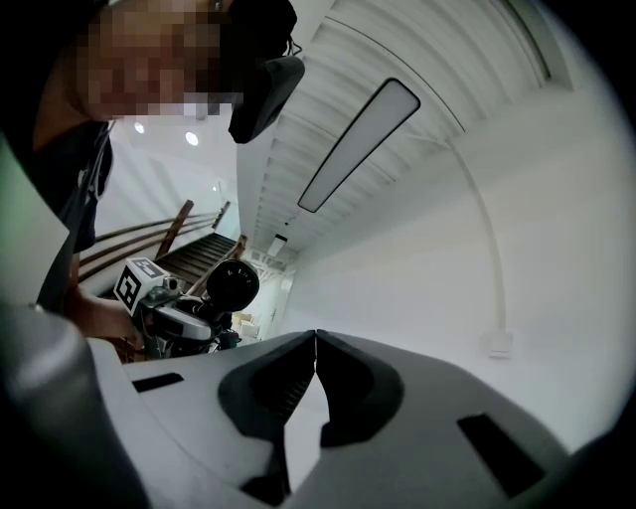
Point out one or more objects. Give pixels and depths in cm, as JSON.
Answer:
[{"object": "staircase", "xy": [199, 249], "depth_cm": 284.2}, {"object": "dryer", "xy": [231, 289], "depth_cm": 19.4}]

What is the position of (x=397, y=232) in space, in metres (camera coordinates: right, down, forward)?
(0.496, -0.146, 0.896)

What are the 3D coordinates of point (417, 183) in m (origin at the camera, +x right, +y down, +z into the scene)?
(0.652, -0.475, 0.841)

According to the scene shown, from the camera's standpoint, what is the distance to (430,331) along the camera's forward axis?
19.73 inches

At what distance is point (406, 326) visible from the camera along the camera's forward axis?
611mm

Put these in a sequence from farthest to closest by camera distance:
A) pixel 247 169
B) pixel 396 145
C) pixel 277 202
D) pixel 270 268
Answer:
pixel 270 268, pixel 277 202, pixel 247 169, pixel 396 145

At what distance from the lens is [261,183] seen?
1.34 m

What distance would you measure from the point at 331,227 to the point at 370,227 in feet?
2.49

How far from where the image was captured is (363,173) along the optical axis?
1078 mm

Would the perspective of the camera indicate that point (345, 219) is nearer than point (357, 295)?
No

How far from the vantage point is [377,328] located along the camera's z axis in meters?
0.76

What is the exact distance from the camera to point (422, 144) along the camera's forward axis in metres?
0.72

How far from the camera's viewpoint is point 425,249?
67.0 centimetres

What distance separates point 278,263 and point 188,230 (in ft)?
7.45

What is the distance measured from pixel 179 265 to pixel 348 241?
126.36 inches

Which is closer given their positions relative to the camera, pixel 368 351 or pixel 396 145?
pixel 368 351

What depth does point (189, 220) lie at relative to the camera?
9.156ft

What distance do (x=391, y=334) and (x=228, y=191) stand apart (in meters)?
3.58
